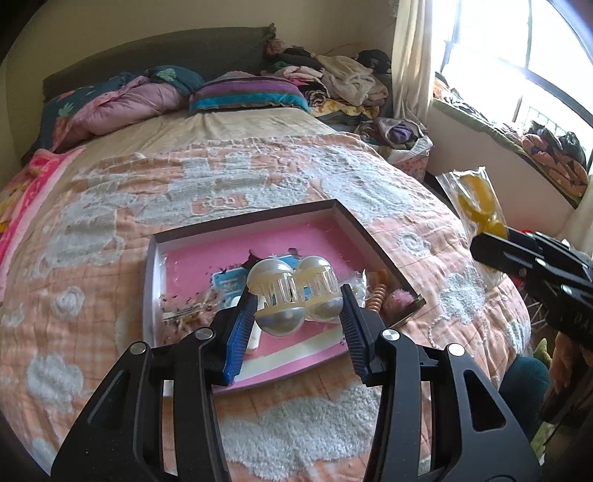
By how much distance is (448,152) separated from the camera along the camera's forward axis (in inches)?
54.06

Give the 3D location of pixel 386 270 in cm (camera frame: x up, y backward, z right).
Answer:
(-4.6, -28.4, 12.0)

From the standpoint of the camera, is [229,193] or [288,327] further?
[229,193]

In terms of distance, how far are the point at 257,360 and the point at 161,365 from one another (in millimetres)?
171

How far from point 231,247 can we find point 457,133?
175.2 cm

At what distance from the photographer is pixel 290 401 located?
0.614ft

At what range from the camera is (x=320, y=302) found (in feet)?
0.333

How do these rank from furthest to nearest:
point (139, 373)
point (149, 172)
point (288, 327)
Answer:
point (149, 172), point (288, 327), point (139, 373)

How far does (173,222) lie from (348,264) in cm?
29.9

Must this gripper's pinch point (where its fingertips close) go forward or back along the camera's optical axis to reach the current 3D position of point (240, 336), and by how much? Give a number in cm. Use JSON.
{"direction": "back", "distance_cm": 4.5}

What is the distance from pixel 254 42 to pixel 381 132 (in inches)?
51.21

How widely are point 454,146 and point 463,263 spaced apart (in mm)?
1479

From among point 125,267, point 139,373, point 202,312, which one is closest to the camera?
point 139,373

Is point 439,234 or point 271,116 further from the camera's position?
point 271,116

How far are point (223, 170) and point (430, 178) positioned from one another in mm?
1720

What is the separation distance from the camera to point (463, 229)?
422 mm

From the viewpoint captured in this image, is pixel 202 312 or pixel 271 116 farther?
pixel 271 116

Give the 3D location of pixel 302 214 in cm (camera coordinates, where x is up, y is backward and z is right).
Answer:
(3.5, -36.8, 1.0)

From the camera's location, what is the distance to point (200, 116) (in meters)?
0.880

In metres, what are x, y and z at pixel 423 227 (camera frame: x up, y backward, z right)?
(0.018, -0.404, 0.253)

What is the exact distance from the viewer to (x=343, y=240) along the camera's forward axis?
0.357 m

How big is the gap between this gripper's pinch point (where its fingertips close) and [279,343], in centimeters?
12.9

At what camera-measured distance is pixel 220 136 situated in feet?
2.239

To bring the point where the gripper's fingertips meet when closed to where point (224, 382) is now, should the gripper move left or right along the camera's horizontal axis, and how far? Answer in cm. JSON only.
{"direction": "left", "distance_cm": 2.4}

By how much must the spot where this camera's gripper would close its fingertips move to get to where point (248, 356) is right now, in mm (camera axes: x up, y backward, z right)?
(-92, -83, -50)

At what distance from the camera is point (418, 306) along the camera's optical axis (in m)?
0.228

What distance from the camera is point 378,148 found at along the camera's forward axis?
135.4 centimetres
